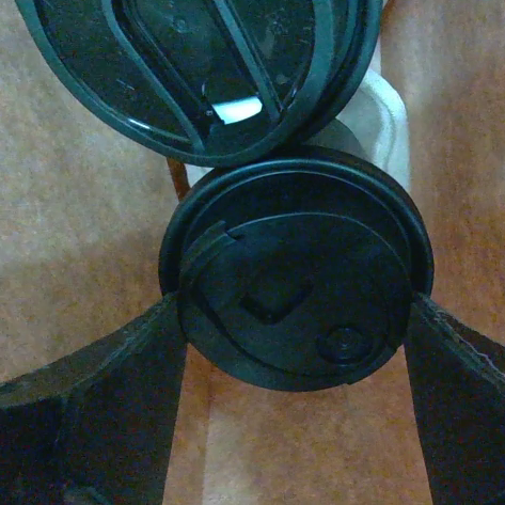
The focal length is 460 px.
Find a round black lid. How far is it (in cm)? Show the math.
Pixel: (295, 259)
Endpoints: (180, 304), (427, 238)
Apparent span = √((427 - 180)² + (304 - 238)²) = 256 px
Physical span ≈ 7.8 cm
Distance = focal length · physical span / apparent span = 460 · 7.8 / 256 = 14.0 cm
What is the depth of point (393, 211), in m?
0.141
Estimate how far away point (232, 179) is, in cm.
13.9
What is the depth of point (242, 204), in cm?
13.3
